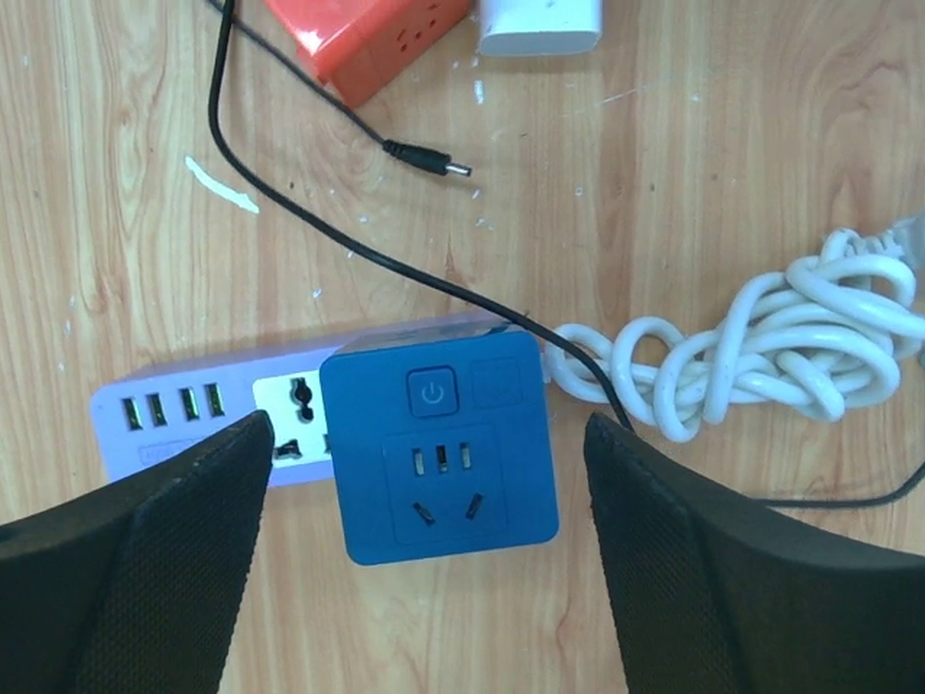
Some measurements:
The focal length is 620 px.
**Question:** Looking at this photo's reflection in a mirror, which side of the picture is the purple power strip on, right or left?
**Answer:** Right

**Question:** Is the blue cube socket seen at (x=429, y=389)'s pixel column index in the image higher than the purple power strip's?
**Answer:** Yes

